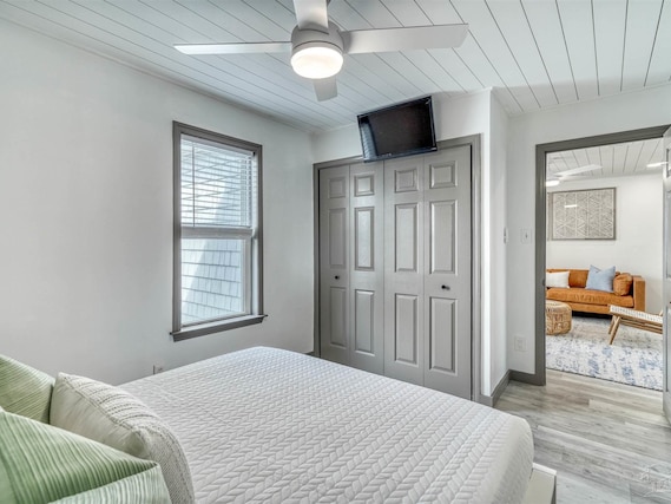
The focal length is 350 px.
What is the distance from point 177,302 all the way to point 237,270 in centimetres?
66

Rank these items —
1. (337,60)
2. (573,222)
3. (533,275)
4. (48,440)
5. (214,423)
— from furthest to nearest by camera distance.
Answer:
(573,222) > (533,275) > (337,60) > (214,423) > (48,440)

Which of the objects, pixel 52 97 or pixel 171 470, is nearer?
pixel 171 470

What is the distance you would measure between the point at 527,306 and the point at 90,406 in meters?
3.29

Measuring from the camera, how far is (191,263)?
277cm

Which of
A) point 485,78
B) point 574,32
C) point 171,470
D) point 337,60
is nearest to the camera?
point 171,470

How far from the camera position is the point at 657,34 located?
199 centimetres

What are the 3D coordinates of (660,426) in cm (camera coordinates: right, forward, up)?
(225, 248, -121)

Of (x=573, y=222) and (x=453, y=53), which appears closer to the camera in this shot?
(x=453, y=53)

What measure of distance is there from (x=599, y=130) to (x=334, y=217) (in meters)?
2.35

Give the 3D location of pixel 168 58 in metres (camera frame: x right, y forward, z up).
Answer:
(-1.07, 2.22, 1.23)

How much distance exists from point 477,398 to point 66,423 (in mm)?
2696

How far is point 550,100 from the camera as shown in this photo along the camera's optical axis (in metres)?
2.92

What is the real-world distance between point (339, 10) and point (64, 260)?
2.05m

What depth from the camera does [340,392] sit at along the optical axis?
1535mm

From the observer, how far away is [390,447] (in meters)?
1.13

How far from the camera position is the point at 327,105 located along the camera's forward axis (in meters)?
2.99

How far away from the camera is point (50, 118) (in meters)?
1.98

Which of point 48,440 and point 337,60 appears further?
point 337,60

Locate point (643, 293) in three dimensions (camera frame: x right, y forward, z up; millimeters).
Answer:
(4653, 5408, -625)

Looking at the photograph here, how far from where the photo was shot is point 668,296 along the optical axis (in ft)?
8.19

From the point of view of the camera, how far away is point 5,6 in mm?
1734

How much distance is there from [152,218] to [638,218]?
7.19 meters
